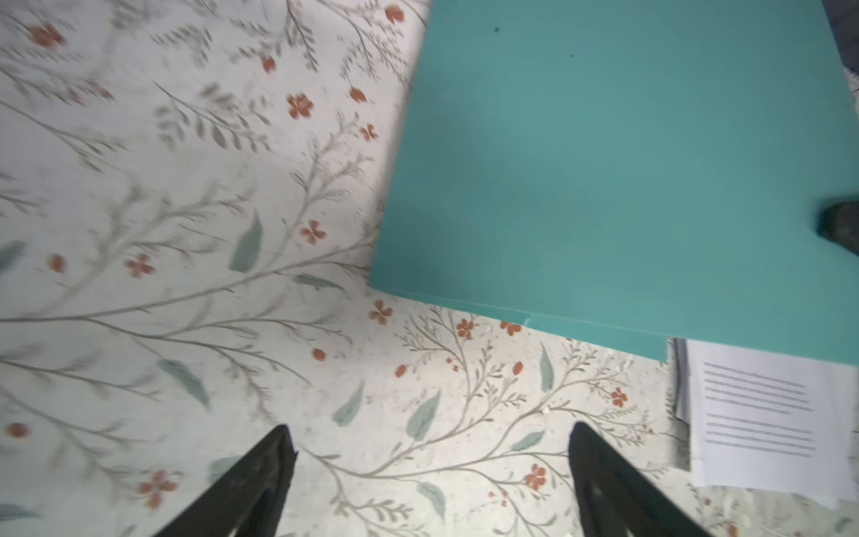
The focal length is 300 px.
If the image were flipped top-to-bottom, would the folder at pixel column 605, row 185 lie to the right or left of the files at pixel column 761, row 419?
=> Left.
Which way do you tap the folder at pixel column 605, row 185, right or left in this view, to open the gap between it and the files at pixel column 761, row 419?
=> Left.
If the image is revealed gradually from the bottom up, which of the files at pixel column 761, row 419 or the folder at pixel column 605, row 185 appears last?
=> The folder.
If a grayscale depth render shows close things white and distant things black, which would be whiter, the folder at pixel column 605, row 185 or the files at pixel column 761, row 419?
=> The folder.
